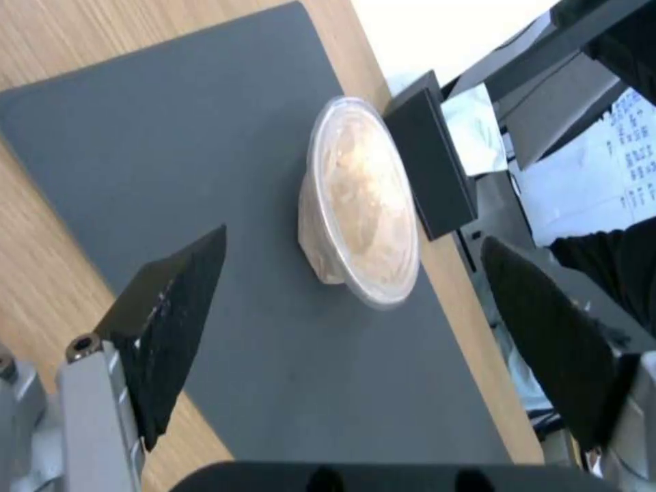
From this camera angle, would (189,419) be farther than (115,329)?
Yes

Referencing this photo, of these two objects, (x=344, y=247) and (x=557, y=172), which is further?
(x=557, y=172)

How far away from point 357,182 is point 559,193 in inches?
102.82

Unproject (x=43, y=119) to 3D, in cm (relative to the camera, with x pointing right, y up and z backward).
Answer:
(-15.2, 5.2, -17.7)

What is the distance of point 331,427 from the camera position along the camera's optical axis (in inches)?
11.21

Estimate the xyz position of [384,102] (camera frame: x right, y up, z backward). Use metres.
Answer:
(0.112, 0.210, -0.642)

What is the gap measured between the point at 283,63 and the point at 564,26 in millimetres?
644

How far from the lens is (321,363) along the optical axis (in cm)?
29.6

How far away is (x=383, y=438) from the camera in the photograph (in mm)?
335

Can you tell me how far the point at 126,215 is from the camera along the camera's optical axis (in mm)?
198

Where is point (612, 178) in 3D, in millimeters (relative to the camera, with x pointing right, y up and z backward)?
(1924, 343, -2206)

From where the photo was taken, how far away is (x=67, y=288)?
16.8cm

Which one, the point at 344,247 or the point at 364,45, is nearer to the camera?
the point at 344,247

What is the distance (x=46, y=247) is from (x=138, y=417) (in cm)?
13.5

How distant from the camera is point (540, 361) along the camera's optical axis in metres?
0.095

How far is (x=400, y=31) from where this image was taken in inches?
25.66

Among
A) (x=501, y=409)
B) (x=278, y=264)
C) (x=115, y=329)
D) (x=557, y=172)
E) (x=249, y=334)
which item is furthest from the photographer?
(x=557, y=172)

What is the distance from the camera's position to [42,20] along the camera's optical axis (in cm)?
19.2

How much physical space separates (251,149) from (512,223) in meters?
2.861

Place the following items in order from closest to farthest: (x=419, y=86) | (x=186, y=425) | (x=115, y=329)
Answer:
(x=115, y=329), (x=186, y=425), (x=419, y=86)

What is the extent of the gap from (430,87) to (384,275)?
0.336 m

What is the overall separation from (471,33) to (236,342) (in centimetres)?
61.5

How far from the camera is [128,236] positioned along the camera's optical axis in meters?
0.196
